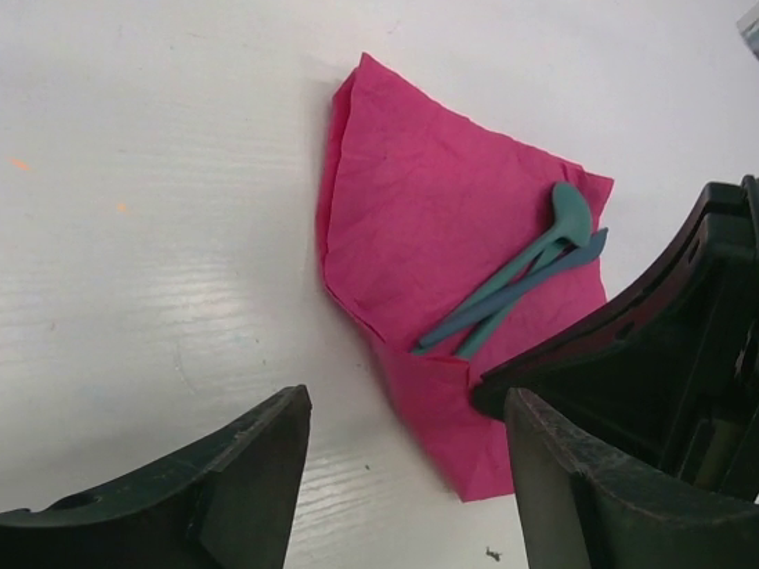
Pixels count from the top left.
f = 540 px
1. A crop window starts centred on the image; to bring it closer to the utensils at (514, 283), should it slide left or right?
Options: right | left
right
2. To make the centring error on the utensils at (514, 283) worse, should the camera be rotated left or right?
Options: right | left
left
